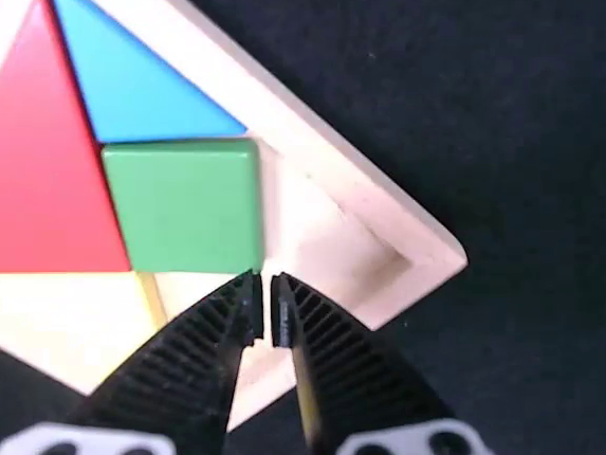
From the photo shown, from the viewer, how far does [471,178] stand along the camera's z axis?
123 millimetres

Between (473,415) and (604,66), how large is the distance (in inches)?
4.77

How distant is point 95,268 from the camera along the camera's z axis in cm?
13.9

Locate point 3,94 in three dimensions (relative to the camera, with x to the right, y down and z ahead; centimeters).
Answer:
(-7.1, -3.2, 11.3)

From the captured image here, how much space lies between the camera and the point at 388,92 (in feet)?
0.367

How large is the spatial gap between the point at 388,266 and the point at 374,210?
0.022 metres

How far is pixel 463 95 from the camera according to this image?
0.111 meters

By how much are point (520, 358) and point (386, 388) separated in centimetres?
8.5

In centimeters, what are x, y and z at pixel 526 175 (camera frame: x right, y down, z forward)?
(5.6, -1.3, 12.1)

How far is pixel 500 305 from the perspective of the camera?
144mm

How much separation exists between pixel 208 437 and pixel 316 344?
28 mm

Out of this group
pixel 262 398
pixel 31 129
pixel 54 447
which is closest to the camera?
pixel 54 447

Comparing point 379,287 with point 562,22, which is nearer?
point 562,22

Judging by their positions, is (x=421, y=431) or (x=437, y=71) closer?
(x=421, y=431)

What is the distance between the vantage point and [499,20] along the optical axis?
10.2 centimetres

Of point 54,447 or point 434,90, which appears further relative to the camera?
point 434,90

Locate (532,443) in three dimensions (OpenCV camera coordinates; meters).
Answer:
(0.084, 0.079, 0.178)

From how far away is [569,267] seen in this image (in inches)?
5.33

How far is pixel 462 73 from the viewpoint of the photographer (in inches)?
4.28

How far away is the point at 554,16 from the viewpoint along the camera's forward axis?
10.1 cm

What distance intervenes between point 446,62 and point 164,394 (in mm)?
90

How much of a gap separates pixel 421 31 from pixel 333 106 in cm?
2.5

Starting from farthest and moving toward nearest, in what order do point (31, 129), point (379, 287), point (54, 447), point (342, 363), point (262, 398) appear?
1. point (262, 398)
2. point (379, 287)
3. point (31, 129)
4. point (342, 363)
5. point (54, 447)
